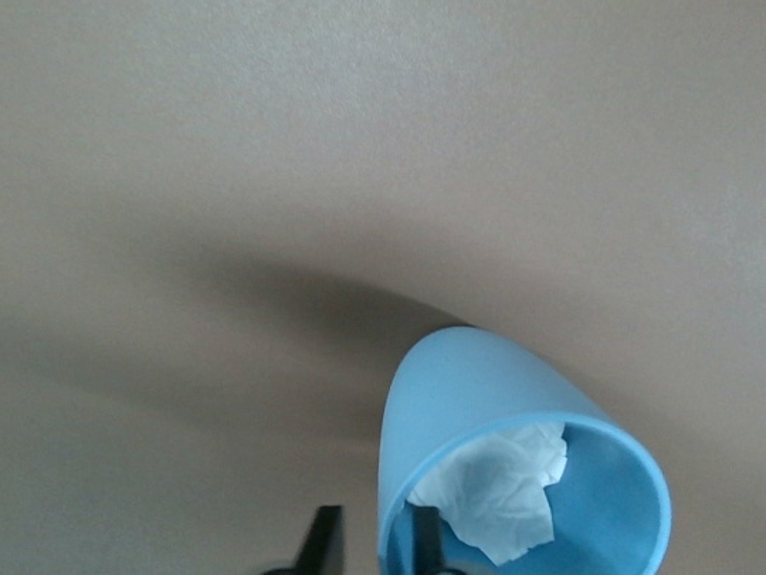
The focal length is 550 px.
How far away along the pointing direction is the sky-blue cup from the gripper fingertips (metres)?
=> 0.007 meters
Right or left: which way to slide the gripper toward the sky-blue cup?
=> right
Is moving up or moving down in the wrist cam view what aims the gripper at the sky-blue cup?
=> up
